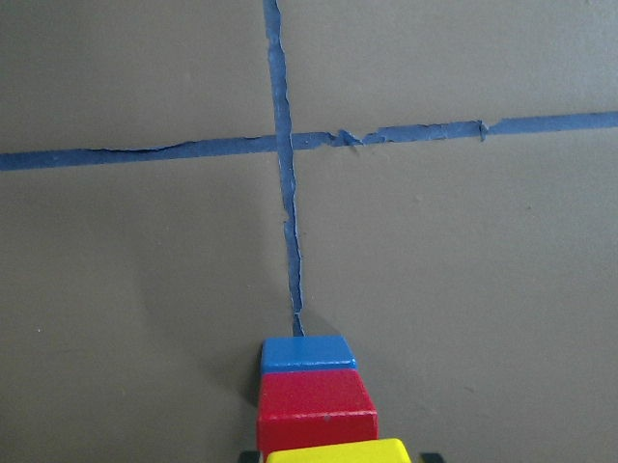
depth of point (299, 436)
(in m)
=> 0.188 m
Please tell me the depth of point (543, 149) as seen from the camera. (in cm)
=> 28.9 cm
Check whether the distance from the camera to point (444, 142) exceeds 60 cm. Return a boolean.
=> False
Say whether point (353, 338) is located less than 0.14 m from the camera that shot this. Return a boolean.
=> False
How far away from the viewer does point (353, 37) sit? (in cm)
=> 27.6 cm
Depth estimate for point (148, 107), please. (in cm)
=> 26.7 cm
